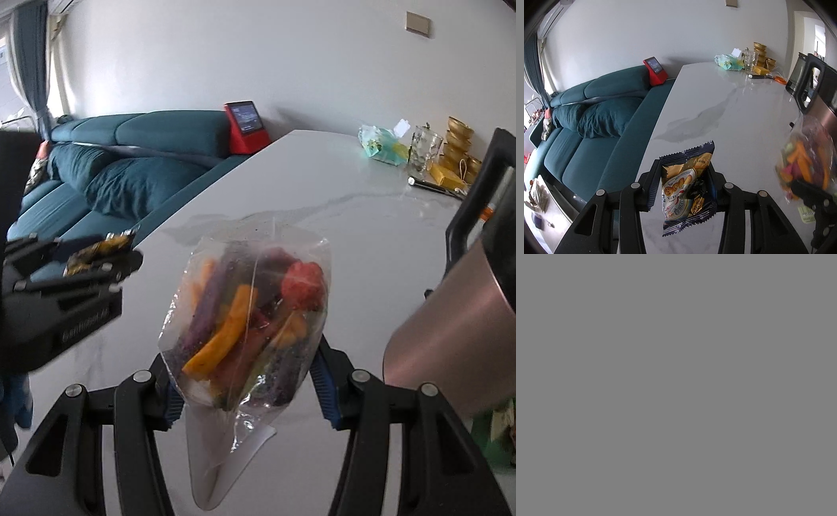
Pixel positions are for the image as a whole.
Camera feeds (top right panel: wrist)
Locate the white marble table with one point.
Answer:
(729, 109)

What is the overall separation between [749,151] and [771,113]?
0.633 ft

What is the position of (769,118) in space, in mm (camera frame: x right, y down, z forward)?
(270, -37, 292)

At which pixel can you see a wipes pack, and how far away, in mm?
(729, 61), 519 mm

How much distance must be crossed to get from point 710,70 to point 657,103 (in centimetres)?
33.1

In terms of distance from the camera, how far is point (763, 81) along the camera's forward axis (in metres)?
0.479

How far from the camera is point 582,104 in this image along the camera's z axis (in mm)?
907

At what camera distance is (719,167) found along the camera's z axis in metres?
0.215

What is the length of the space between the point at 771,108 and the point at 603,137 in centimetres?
106.2

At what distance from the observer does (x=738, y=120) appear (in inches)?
11.71

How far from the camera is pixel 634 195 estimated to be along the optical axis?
67 millimetres

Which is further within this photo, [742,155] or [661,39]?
[661,39]

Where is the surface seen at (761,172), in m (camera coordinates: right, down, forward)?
(0.162, 0.085, 0.192)

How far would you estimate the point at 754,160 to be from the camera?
214mm

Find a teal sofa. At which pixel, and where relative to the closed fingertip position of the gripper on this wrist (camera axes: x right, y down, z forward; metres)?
(592, 109), offset (-0.757, -0.215, 0.694)

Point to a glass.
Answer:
[750, 58]

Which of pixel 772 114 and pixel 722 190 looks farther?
pixel 772 114

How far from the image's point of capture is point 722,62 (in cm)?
56.1

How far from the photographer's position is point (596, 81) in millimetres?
851

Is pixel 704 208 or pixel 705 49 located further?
pixel 705 49

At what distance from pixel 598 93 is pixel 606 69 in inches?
11.41
